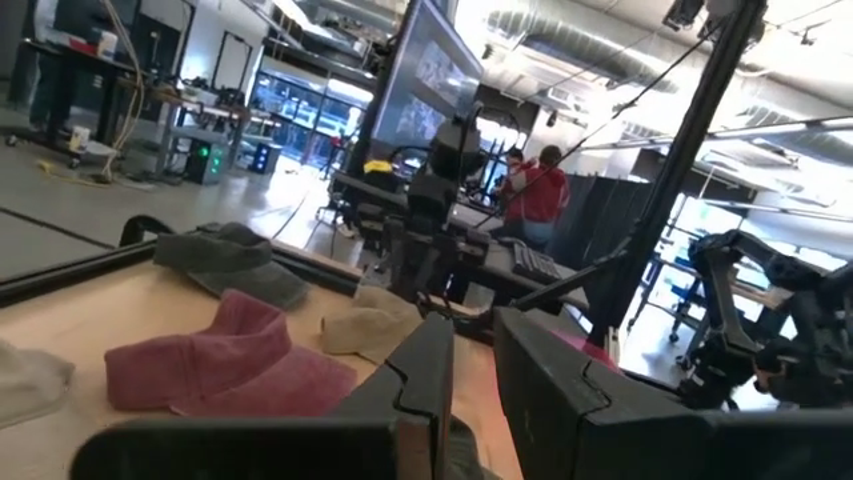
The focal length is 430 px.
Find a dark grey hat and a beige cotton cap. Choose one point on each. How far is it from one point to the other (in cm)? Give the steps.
Dark grey hat: at (223, 258), depth ≈ 58.3 cm
Beige cotton cap: at (365, 331), depth ≈ 57.9 cm
Offset across the image ≈ 21.7 cm
Depth offset = 58.3 - 57.9 = 0.4 cm
Straight-line distance = sqrt(offset across the image^2 + depth offset^2) = sqrt(21.7^2 + 0.4^2) = 21.7 cm
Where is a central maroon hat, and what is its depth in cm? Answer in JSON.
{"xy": [232, 371], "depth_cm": 37.0}
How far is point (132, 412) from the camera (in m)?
0.338
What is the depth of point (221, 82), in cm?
515.3
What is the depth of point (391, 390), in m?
0.065
